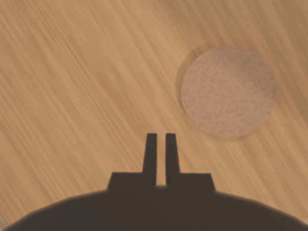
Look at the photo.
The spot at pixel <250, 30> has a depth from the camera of 9.1 in.
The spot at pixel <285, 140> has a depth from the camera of 9.8 in.
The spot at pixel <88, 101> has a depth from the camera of 12.2 in.
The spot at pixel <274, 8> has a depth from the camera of 8.7 in.
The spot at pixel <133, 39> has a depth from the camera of 10.6 in.
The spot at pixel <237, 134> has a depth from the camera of 10.1 in.
